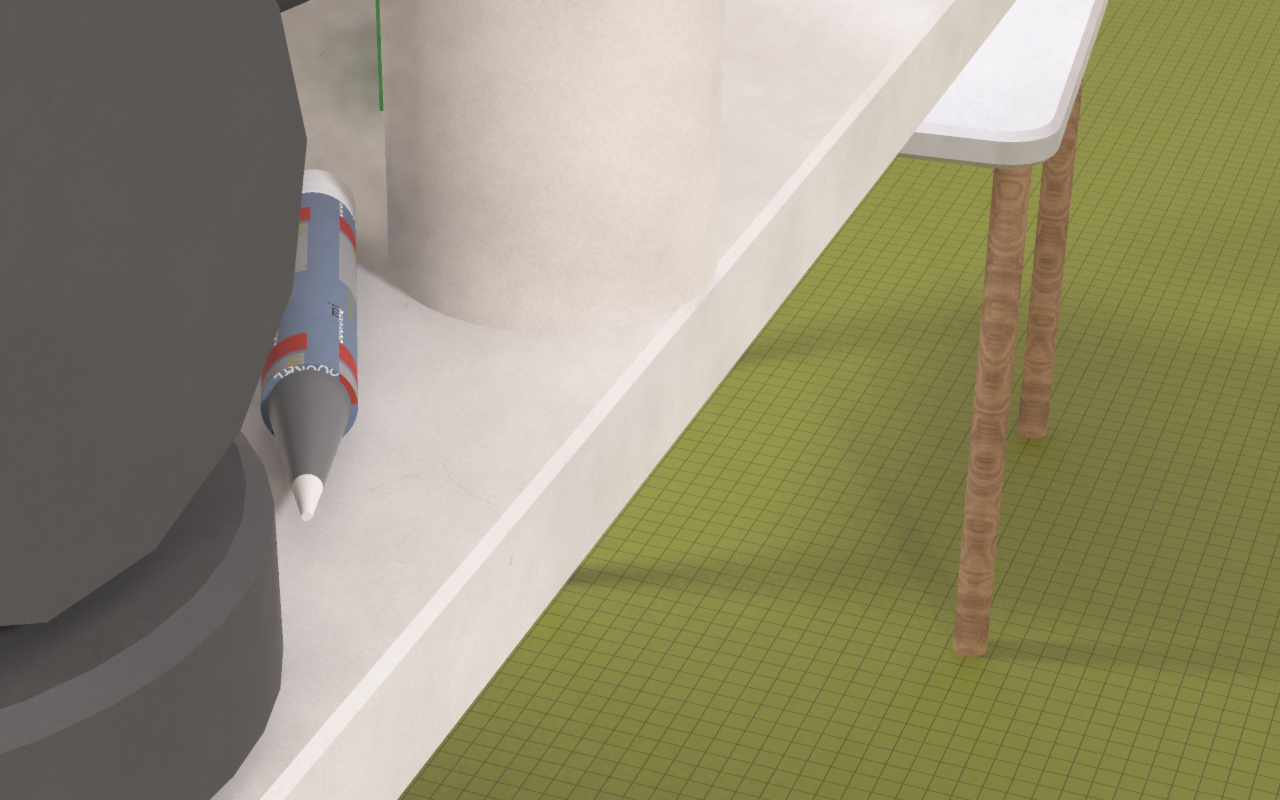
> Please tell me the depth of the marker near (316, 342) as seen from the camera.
47.2 cm
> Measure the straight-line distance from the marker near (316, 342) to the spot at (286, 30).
21.7 cm
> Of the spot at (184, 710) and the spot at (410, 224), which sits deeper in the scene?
the spot at (410, 224)
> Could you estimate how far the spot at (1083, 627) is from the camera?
211.4 cm
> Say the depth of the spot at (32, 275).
32.7 cm
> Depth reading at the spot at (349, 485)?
46.1 cm
